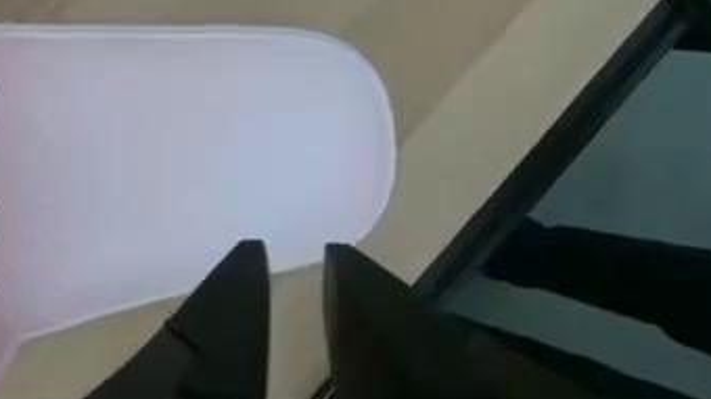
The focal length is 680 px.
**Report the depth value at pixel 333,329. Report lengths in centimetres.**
Close to 10.3 cm.

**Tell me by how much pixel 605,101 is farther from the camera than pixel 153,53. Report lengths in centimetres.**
9.9 cm more distance.

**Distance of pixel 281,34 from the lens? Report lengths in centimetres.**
Pixel 281,34 sits about 21.0 cm away.

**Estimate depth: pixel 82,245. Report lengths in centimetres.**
I'd say 20.8 cm.

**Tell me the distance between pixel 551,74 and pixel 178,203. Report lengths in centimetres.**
Around 16.1 cm, point to point.

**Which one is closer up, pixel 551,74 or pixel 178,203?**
Pixel 178,203 is nearer.

